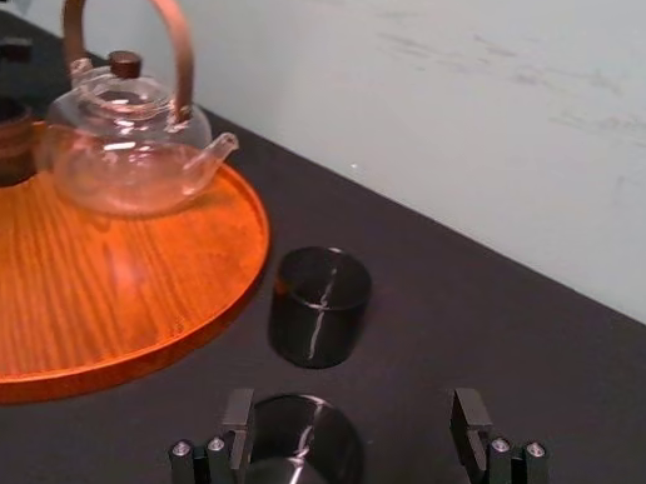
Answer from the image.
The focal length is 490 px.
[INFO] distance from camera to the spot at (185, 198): 43.3 cm
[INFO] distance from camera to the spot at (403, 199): 55.7 cm
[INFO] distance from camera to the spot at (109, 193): 41.0 cm
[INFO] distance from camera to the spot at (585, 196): 45.0 cm
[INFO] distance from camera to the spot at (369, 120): 54.0 cm
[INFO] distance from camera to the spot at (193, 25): 62.8 cm
